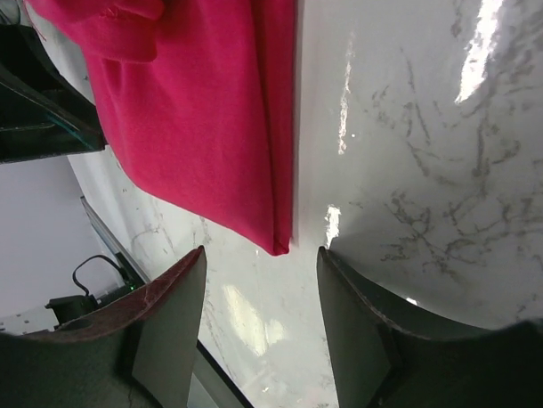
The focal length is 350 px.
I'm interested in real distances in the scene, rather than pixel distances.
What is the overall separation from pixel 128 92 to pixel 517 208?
151 millimetres

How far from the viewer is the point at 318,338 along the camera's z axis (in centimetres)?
18.9

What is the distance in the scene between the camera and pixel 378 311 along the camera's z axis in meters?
0.083

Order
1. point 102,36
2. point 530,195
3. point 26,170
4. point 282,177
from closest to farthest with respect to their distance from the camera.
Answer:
1. point 530,195
2. point 102,36
3. point 282,177
4. point 26,170

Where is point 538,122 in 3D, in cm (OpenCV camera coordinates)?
(5.6, -1.7, 7.4)

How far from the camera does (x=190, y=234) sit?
0.923 ft

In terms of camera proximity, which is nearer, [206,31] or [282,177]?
[206,31]

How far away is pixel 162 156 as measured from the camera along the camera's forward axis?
166 millimetres

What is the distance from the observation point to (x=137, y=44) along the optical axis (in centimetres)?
11.4

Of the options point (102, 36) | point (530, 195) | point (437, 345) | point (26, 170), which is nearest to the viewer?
point (437, 345)

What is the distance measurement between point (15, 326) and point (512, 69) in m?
0.580

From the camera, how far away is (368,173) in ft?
0.374

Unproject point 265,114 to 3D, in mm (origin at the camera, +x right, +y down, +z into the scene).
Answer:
(-2, -33, 130)

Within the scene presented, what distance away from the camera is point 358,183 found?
0.393 ft

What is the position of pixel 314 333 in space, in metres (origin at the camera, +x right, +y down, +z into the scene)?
(0.024, 0.071, 0.190)

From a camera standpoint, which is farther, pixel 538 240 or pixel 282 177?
pixel 282 177

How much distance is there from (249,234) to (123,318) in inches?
3.54

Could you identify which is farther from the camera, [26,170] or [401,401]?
[26,170]

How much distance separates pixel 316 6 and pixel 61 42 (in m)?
0.336

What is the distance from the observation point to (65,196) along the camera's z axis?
74.7cm

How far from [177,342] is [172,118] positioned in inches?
3.71

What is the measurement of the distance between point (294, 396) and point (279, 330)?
0.074 meters

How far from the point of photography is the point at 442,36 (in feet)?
0.264
